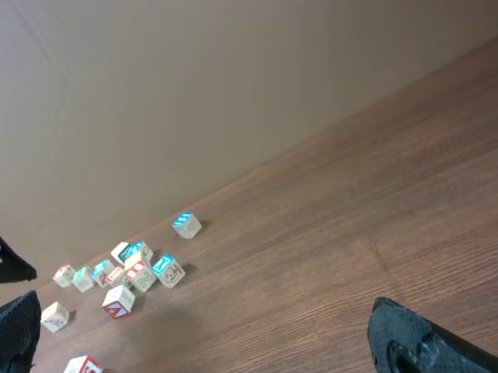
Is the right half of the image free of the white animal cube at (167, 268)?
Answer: yes
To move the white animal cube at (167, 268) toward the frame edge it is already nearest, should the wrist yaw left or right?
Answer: right
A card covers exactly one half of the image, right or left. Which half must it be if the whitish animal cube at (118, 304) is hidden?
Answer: left
